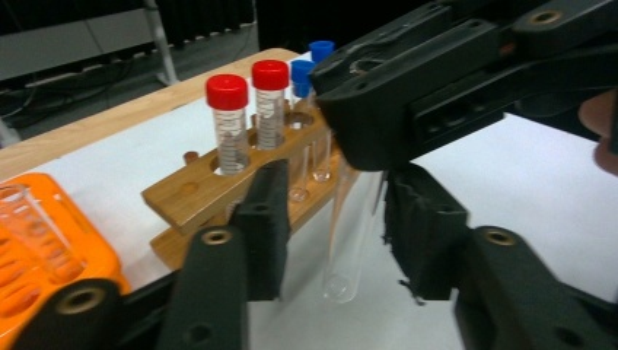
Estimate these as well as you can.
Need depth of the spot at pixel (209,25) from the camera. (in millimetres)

2209 millimetres

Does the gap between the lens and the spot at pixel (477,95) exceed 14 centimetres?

no

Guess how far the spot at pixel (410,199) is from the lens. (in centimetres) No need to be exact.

8 centimetres

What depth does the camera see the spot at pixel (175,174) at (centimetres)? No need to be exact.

17 centimetres

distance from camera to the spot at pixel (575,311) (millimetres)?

49 millimetres

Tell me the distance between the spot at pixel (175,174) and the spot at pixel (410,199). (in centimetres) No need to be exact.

14 centimetres

